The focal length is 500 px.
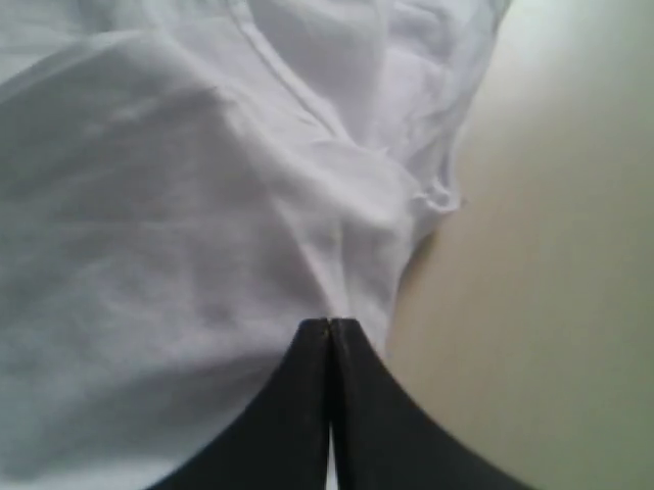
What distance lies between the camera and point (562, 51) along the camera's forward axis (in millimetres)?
272

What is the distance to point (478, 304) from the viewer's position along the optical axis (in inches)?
7.78

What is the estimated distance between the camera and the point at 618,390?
19.7cm

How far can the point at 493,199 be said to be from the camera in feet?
0.73

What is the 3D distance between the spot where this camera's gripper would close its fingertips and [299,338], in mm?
19

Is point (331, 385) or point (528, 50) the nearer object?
point (331, 385)

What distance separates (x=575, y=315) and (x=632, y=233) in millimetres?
57

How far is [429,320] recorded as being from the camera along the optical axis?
18.9 cm

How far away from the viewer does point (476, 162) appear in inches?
8.95

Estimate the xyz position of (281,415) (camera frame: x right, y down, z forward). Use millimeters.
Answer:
(-7, 29, 76)

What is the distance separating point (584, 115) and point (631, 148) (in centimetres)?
2.8

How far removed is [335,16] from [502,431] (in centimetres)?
16.2

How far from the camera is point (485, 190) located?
223 millimetres

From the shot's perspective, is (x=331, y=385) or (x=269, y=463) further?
(x=331, y=385)

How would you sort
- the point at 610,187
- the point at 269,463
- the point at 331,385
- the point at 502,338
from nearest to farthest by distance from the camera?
the point at 269,463 → the point at 331,385 → the point at 502,338 → the point at 610,187

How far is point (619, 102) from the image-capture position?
0.877ft

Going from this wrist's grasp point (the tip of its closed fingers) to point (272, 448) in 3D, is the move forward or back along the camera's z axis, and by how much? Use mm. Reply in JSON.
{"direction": "back", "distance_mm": 52}

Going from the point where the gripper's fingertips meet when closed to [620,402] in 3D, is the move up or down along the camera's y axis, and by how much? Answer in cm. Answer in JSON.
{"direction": "down", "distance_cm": 3.7}

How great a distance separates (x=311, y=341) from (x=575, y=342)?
144mm

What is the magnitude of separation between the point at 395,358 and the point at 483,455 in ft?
0.14

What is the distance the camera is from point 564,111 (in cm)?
25.5

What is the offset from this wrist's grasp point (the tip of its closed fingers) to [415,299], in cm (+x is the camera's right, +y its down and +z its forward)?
(3.3, -0.3, 7.1)

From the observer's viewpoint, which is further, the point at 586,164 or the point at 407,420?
the point at 586,164

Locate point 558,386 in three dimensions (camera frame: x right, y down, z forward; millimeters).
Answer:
(88, 62, 191)

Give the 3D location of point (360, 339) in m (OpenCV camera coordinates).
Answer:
(0.007, 0.024, 0.104)

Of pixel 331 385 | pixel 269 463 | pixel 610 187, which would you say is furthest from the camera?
pixel 610 187
